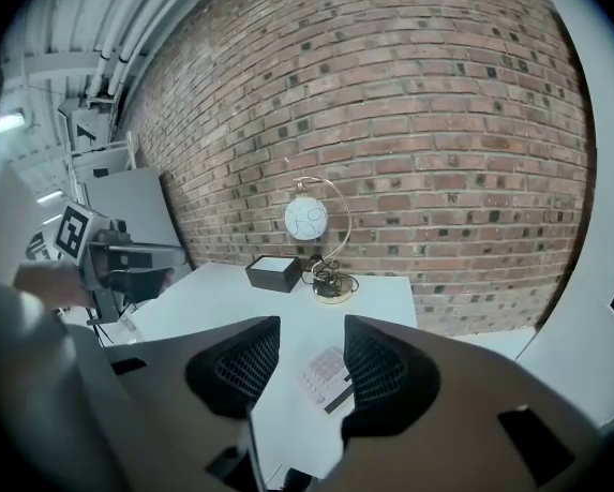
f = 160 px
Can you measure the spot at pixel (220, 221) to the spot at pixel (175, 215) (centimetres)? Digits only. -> 57.2
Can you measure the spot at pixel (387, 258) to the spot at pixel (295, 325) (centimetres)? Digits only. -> 39.3
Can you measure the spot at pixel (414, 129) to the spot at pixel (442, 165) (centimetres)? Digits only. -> 13.5
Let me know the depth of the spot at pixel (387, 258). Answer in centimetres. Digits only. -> 55.8
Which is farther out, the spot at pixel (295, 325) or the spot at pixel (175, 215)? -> spot at pixel (175, 215)
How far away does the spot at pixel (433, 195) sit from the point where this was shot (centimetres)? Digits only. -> 40.4
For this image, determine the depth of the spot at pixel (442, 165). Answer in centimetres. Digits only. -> 35.6
